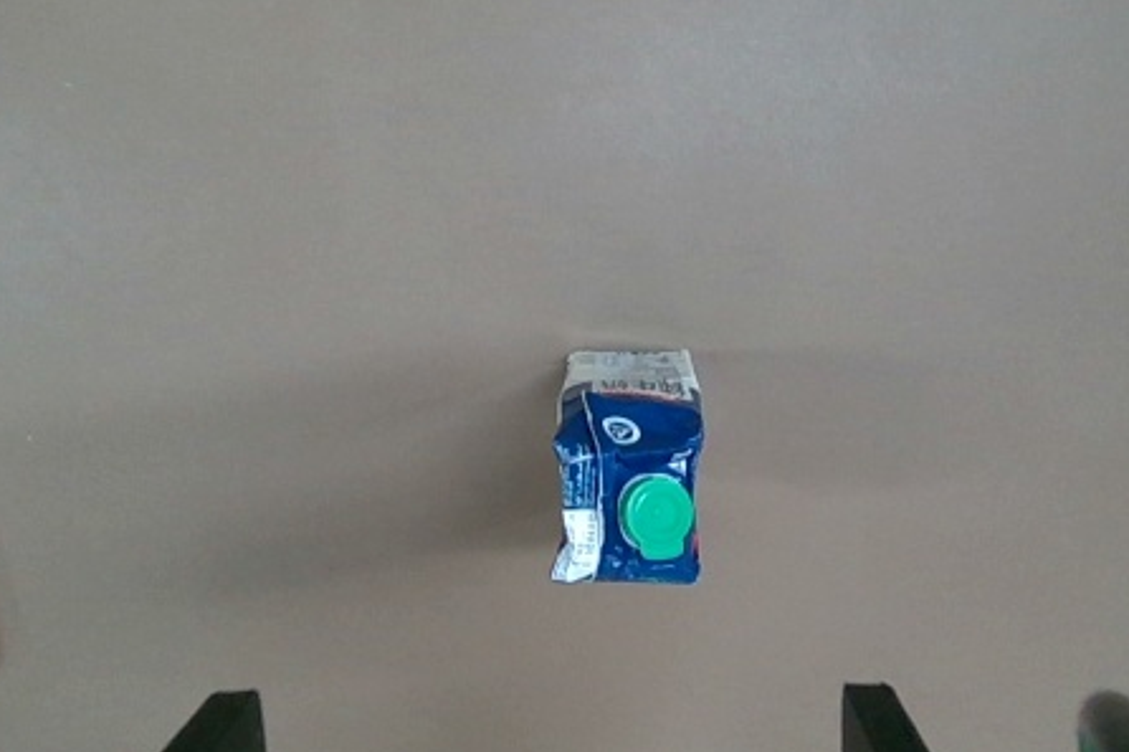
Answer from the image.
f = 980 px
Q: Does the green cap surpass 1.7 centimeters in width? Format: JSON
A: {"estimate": true}
